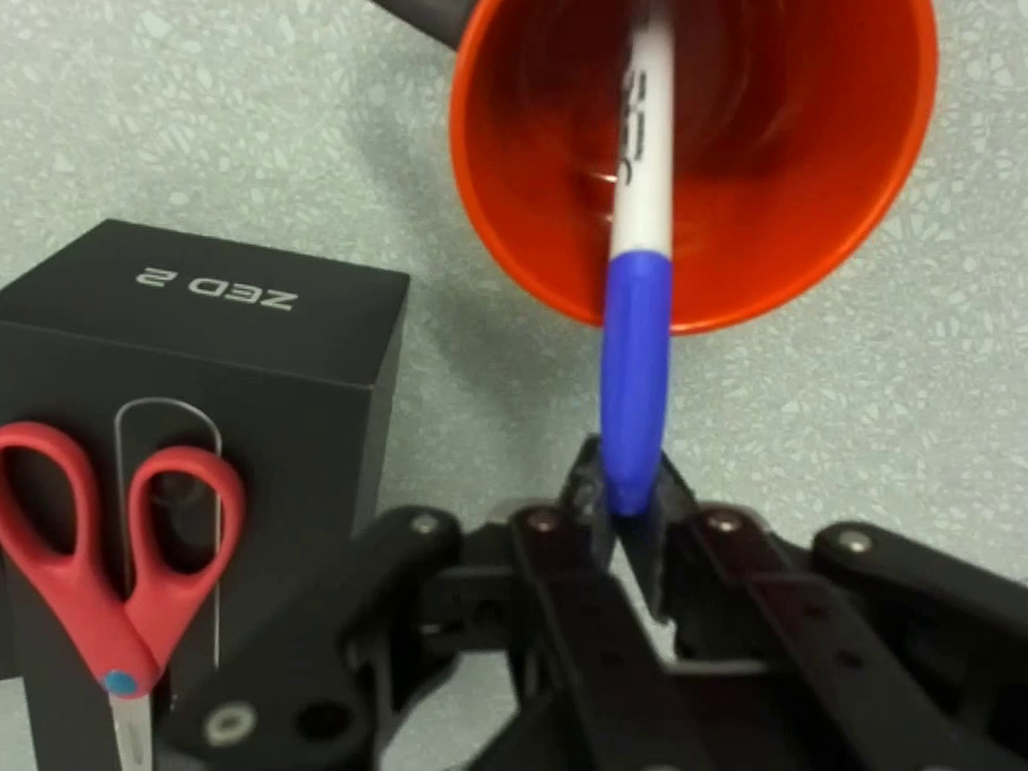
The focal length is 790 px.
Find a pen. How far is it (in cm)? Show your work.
Pixel: (634, 373)
Endpoints: (610, 256), (670, 259)
Apparent span = sqrt((670 - 610)^2 + (259 - 256)^2) = 60 px
Actual span ≈ 1.1 cm
Depth = focal length * actual span / apparent span = 790 * 1.1 / 60 = 14.5 cm
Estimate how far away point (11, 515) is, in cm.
21.4
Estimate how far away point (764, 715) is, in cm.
8.8
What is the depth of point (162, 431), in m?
0.205
